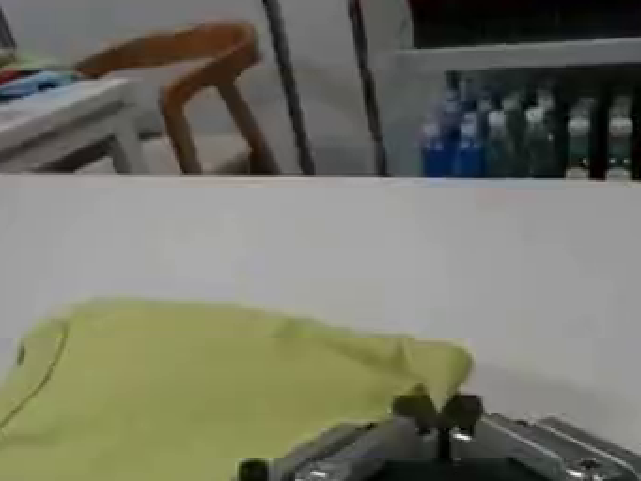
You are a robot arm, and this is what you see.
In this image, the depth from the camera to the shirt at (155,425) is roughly 29.1 cm.
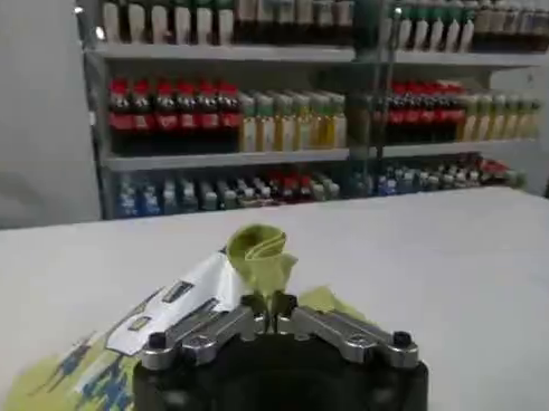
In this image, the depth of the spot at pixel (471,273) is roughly 45.0 cm.
